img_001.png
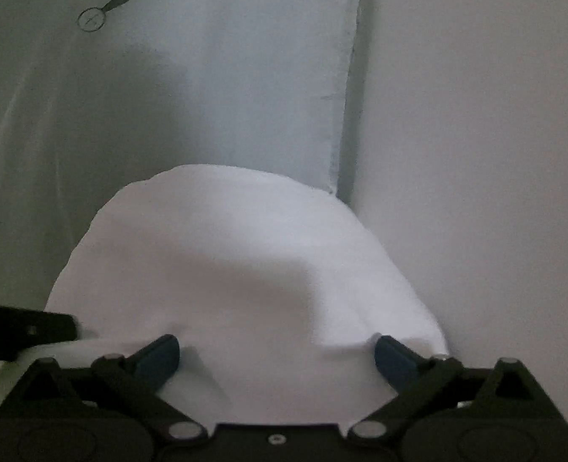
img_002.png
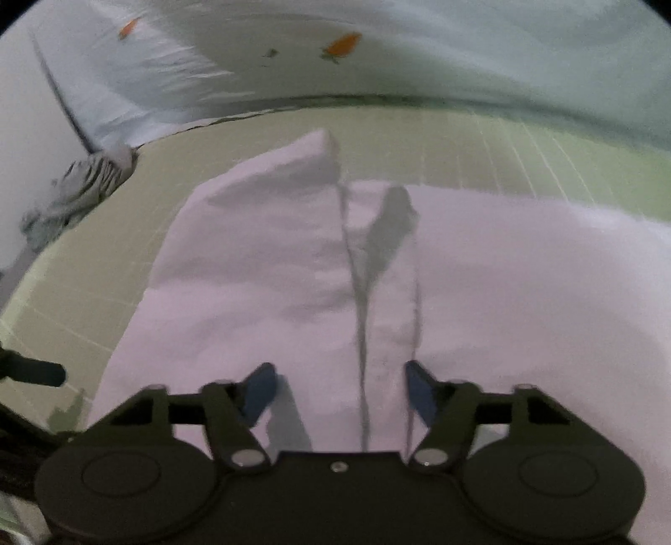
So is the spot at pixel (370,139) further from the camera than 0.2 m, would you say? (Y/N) Y.
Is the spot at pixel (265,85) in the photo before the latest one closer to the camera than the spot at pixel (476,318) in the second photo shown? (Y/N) N.
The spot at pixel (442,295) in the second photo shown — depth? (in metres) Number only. 0.188
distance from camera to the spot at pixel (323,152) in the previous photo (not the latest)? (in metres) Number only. 0.312
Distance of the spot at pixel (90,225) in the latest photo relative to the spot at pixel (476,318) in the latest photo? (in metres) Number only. 0.548
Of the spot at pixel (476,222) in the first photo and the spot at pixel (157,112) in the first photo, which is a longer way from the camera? spot at pixel (157,112) in the first photo
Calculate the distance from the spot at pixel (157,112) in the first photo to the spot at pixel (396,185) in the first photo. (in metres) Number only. 0.214
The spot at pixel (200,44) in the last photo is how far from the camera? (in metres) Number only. 0.411
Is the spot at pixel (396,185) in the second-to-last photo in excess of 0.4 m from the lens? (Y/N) N.
